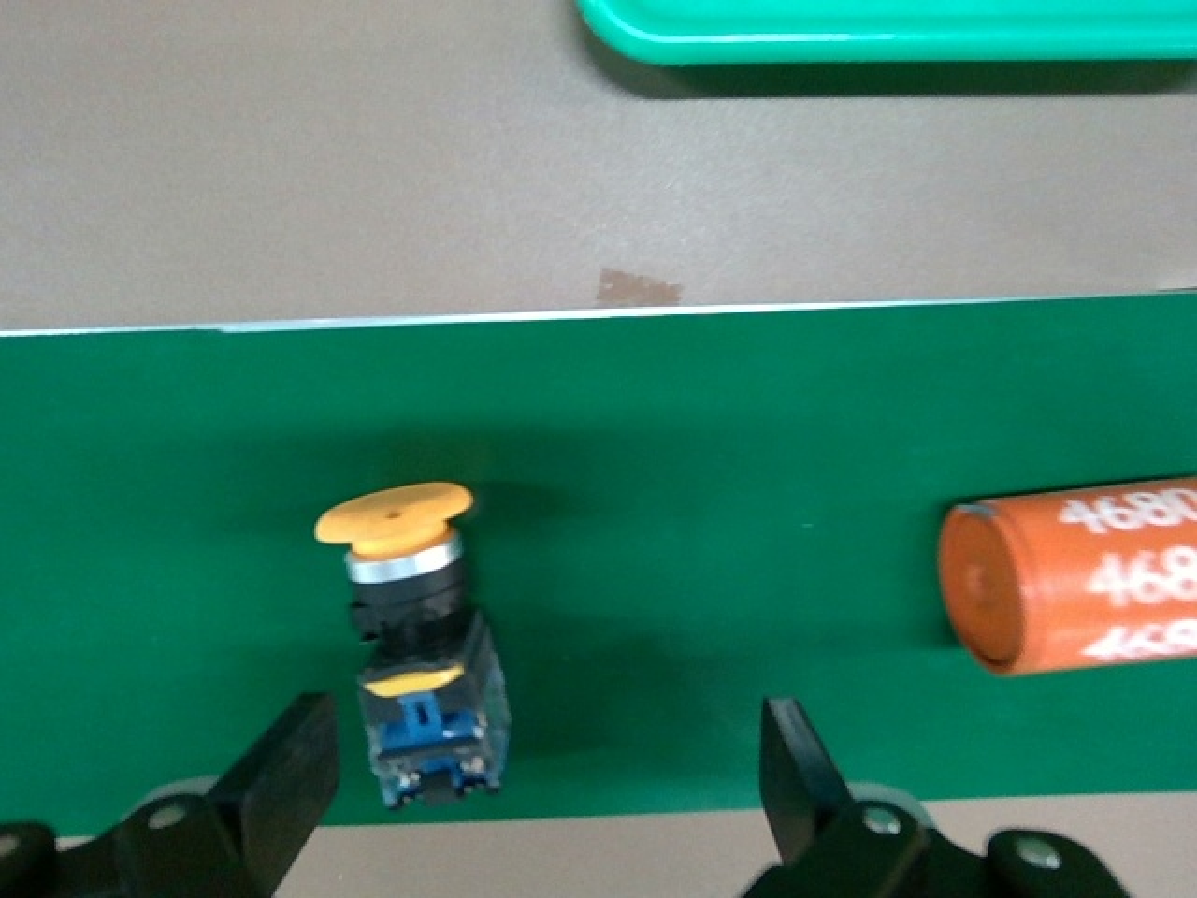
**Question:** What's the camera depth reading for the yellow-orange-capped button located at x=397, y=522? [cm]
**Answer:** ~18.0 centimeters

**Question:** Estimate the actual length of the yellow-orange-capped button located at x=397, y=522. [cm]
**Answer:** ~3.9 centimeters

**Question:** Give an estimate of the distance between the yellow-orange-capped button located at x=397, y=522 and the green tray located at x=666, y=32. [cm]
**Answer:** ~16.9 centimeters

**Question:** What's the depth to the green tray located at x=666, y=32? [cm]
**Answer:** ~22.3 centimeters

